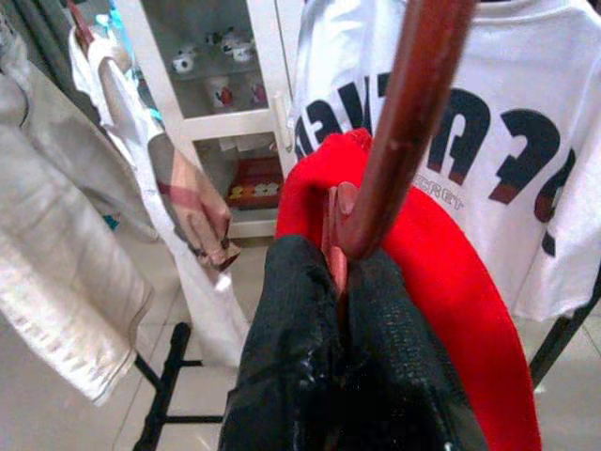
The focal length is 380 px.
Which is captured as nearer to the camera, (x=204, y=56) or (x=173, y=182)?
(x=173, y=182)

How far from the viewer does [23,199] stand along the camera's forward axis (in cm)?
46.8

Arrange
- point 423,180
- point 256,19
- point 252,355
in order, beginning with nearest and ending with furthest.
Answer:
point 252,355, point 423,180, point 256,19

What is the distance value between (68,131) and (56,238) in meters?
0.190

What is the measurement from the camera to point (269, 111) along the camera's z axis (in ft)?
3.205

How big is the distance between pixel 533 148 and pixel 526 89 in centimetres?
5.6

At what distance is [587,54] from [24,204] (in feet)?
1.961

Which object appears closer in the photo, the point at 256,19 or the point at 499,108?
the point at 499,108

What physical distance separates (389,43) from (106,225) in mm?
473

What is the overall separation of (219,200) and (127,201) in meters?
0.343

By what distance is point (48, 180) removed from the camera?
520 mm

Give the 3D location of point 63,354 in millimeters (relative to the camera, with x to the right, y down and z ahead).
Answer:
(-269, 154, 432)

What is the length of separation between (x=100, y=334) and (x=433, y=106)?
0.513 metres

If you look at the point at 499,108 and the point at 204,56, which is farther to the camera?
the point at 204,56

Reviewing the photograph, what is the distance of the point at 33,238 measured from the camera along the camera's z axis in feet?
1.482

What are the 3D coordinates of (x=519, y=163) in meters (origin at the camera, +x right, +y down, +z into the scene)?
(0.219, -0.056, 0.372)

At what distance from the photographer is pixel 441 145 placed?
0.430 m

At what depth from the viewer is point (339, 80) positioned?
1.563 feet

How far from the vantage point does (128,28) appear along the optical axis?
2.899ft

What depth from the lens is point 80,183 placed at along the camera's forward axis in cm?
58.2

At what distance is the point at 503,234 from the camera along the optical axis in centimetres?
42.1

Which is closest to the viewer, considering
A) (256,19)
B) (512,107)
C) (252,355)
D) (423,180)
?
(252,355)

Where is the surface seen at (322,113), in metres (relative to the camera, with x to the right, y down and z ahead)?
(0.033, -0.145, 0.512)
